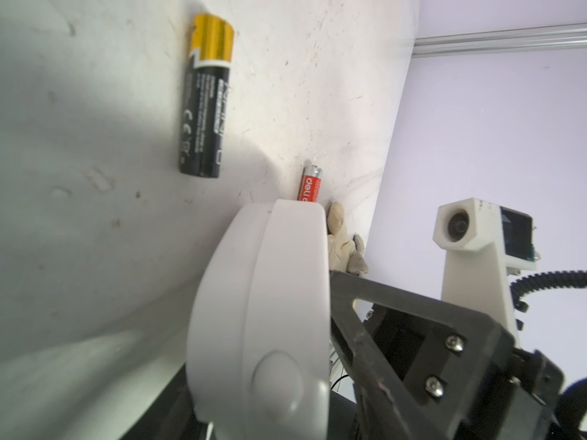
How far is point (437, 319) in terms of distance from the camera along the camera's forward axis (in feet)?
0.397

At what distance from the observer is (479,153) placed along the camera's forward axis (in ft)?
1.961

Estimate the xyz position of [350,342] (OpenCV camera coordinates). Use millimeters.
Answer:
(26, 53, 116)

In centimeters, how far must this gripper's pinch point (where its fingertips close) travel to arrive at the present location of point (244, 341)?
3.9

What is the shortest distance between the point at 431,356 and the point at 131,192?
0.478ft

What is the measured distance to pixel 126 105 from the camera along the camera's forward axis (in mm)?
69

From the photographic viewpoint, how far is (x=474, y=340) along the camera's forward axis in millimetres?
116

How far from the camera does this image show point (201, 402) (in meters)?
0.064

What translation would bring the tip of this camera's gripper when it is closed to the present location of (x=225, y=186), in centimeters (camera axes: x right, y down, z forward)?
(-2.9, -6.4, 1.7)

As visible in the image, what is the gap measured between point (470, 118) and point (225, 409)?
0.768 metres

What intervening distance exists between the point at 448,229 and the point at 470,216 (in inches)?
0.83

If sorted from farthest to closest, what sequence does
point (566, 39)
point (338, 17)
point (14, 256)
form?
point (566, 39), point (338, 17), point (14, 256)

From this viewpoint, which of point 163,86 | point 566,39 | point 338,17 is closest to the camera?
point 163,86

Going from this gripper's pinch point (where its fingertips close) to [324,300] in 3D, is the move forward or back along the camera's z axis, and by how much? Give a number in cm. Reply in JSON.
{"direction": "back", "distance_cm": 2.7}

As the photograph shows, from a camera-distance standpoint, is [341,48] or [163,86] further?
[341,48]

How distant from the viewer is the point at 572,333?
0.511 m

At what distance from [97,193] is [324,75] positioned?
0.562ft

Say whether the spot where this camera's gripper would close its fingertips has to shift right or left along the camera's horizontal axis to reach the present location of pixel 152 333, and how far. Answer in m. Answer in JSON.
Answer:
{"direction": "left", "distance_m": 0.052}

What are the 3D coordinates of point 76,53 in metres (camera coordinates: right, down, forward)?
(-0.052, -0.037, 0.057)

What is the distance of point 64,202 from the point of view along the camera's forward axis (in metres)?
0.061

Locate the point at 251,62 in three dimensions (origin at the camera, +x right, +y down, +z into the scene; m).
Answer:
(-0.019, -0.067, 0.111)

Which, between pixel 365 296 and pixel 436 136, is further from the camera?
pixel 436 136

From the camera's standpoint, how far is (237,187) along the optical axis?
120mm

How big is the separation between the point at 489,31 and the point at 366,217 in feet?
1.773

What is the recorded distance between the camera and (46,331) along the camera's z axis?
0.207 feet

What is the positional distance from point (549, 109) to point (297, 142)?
714 mm

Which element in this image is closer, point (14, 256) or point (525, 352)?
point (14, 256)
